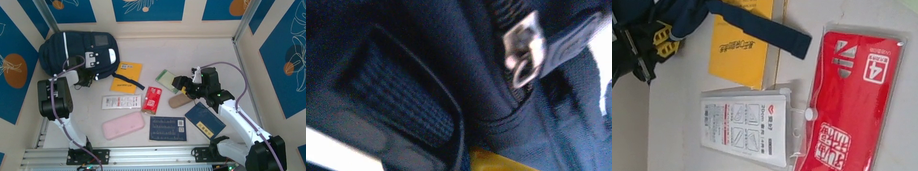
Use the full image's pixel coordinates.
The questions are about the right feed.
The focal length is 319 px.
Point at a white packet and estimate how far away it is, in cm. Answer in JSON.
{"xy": [744, 127], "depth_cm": 39.8}
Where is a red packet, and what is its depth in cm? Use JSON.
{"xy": [849, 118], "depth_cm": 27.0}
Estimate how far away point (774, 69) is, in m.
0.37
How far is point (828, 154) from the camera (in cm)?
28.7
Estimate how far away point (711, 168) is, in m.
0.48
